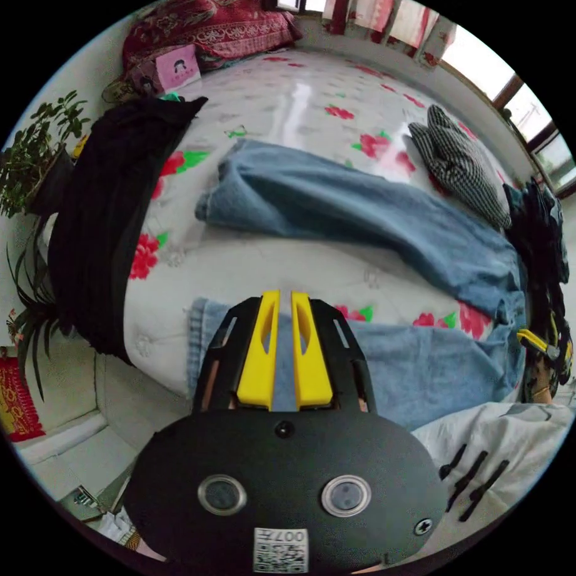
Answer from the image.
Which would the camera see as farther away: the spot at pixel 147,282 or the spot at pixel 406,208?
The spot at pixel 406,208, by depth.
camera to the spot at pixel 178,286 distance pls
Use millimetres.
Approximately 188 mm.
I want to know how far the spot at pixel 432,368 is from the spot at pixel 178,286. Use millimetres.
roughly 363 mm
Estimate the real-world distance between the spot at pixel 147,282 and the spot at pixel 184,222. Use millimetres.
About 94 mm.
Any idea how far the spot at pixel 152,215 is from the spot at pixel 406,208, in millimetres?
Around 382 mm, point to point.
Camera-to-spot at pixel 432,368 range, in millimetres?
The depth is 187 mm.
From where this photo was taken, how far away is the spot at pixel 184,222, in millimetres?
It's roughly 203 mm from the lens.
